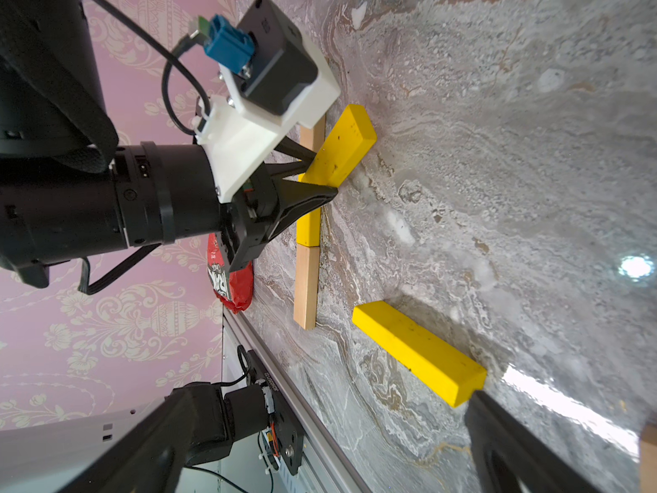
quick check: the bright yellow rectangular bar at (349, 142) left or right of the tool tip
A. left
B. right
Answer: B. right
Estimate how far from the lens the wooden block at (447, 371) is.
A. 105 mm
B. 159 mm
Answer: B. 159 mm
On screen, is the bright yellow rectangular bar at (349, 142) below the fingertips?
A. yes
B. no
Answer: B. no
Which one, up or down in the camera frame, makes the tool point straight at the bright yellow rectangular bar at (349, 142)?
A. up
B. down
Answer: A. up
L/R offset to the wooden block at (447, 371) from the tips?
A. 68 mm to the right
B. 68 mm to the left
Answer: A. 68 mm to the right
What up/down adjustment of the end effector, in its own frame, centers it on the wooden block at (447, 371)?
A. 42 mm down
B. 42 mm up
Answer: A. 42 mm down
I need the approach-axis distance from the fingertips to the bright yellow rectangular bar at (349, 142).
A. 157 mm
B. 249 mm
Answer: A. 157 mm
